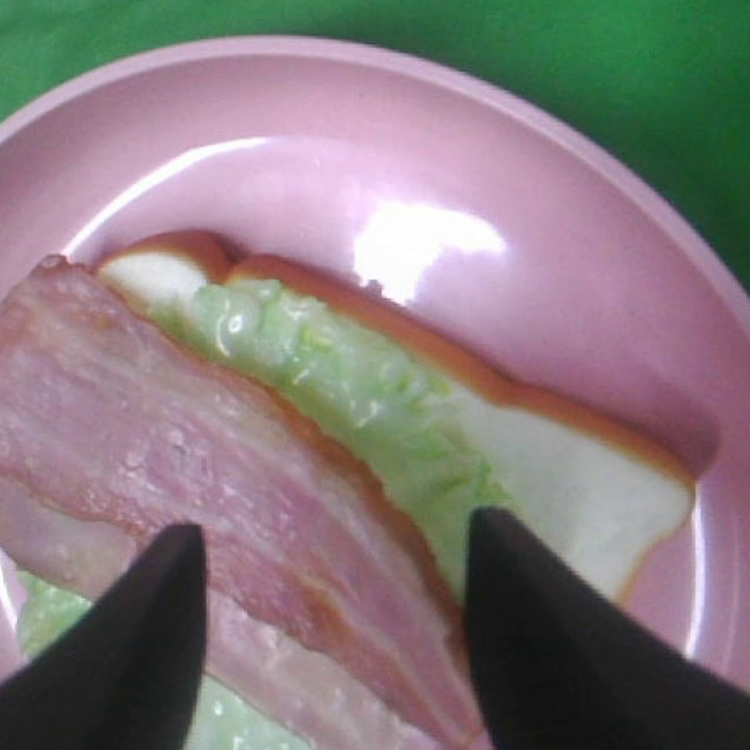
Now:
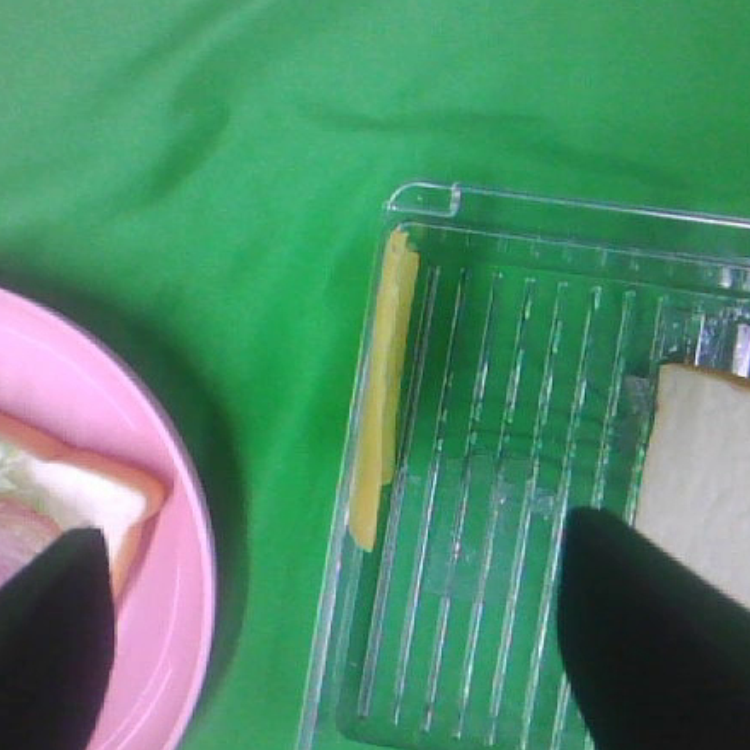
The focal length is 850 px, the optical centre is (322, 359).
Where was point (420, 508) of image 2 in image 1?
out of view
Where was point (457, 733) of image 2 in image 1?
out of view
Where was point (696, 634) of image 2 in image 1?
on the gripper
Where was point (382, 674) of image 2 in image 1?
out of view
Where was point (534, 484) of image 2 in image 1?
out of view
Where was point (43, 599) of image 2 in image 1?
on the gripper
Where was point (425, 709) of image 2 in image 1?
out of view
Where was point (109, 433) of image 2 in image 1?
[593, 362]
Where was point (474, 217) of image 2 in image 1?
out of view
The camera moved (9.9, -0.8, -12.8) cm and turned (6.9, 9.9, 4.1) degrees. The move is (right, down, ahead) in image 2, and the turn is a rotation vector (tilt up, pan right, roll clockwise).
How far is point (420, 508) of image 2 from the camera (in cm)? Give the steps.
Match in image 1: out of view, so can't triangulate
Estimated depth ≈ 29.6 cm
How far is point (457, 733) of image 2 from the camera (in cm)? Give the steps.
Match in image 1: out of view, so can't triangulate
Estimated depth ≈ 29.7 cm
